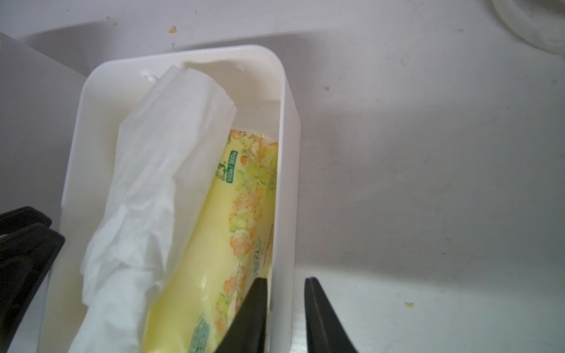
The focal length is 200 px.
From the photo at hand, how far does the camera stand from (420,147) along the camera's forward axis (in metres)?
0.131

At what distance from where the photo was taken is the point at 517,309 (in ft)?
0.364

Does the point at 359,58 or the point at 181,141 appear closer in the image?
the point at 181,141

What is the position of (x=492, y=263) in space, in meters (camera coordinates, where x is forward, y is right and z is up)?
(0.116, 0.123, -0.049)

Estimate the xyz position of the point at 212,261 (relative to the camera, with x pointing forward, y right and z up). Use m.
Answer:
(0.096, -0.034, -0.039)

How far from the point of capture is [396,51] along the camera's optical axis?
14.1 cm

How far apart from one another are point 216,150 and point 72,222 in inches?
4.30

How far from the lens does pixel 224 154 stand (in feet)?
0.347

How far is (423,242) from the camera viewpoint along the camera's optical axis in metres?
0.124

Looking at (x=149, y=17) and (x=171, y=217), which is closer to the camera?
(x=171, y=217)

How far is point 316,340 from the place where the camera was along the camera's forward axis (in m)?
0.065

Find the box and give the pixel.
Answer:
[286,152]

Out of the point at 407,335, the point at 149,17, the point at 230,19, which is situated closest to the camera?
the point at 407,335

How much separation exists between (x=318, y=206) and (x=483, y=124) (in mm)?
114

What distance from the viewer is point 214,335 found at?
90 mm

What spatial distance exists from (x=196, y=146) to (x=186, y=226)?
0.036 meters

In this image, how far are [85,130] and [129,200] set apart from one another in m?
0.082

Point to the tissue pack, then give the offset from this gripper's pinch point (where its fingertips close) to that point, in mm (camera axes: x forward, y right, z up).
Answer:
(196, 244), offset (4, -44, 18)

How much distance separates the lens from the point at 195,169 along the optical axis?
95 mm
